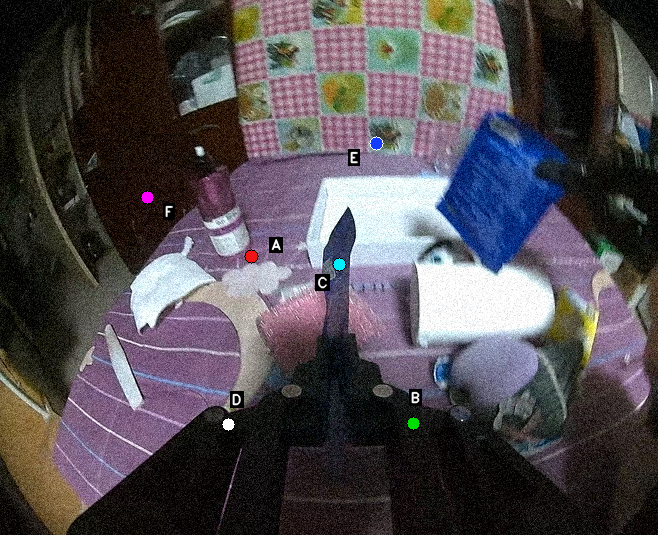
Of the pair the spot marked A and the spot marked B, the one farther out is the spot marked A.
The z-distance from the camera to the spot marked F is 832 mm.
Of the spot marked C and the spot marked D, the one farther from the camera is the spot marked C.
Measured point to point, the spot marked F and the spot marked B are 1198 mm apart.
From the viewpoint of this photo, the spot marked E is 611 mm away.
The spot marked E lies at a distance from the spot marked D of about 696 mm.
